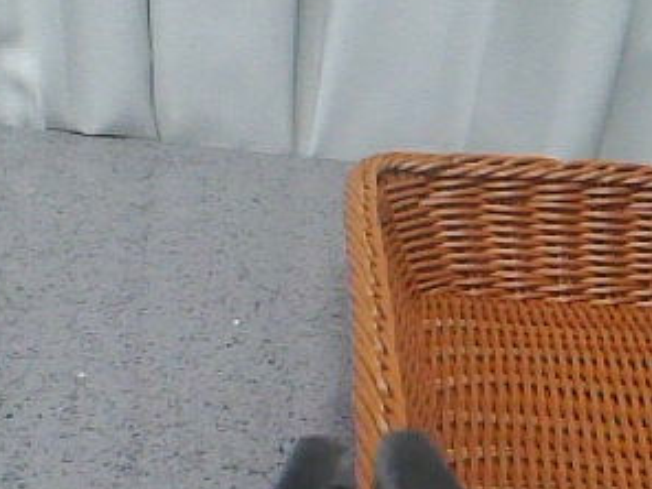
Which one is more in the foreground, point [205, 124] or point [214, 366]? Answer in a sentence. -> The closer one is point [214, 366].
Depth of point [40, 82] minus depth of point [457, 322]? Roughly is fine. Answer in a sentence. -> Point [40, 82] is 17 centimetres farther back.
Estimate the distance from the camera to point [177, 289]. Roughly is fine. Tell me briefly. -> Looks like 49 centimetres.
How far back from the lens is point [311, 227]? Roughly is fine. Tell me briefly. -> Roughly 56 centimetres.
